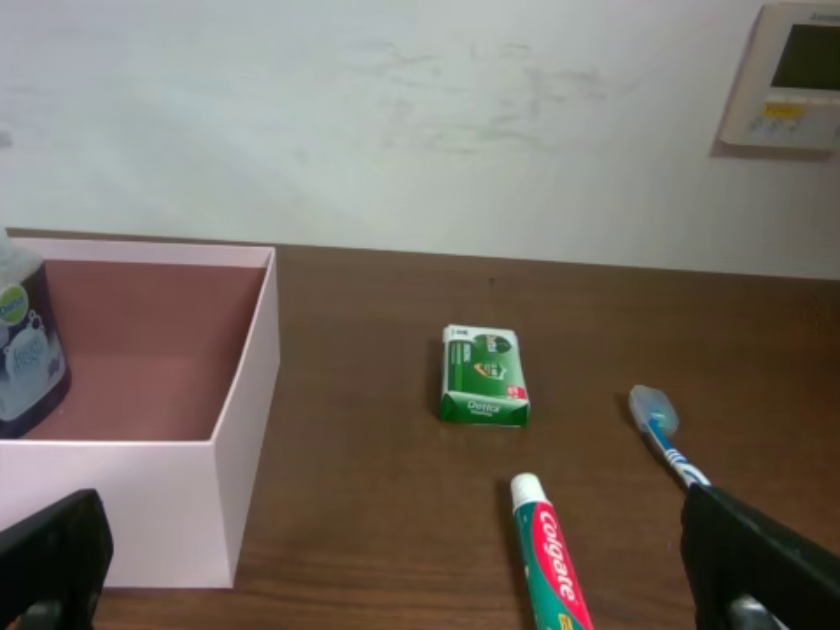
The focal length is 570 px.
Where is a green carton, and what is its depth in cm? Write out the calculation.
Position in the image: (482, 370)
Edge pixels: (444, 374), (522, 376)
Apparent size = √((522 - 444)² + (376 - 374)²) = 78 px
Physical size ≈ 5.3 cm
Distance from the camera = focal length × physical size / apparent size = 570 × 5.3 / 78 = 38.7 cm
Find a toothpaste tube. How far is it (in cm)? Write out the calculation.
Position in the image: (552, 578)
Edge pixels: (524, 561), (566, 548)
Apparent size = √((566 - 524)² + (561 - 548)²) = 44 px
Physical size ≈ 2.1 cm
Distance from the camera = focal length × physical size / apparent size = 570 × 2.1 / 44 = 27.2 cm
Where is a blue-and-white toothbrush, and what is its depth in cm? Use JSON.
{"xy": [653, 412], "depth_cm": 38.1}
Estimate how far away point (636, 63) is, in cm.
53.8
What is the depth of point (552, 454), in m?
0.357
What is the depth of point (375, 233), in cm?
62.3
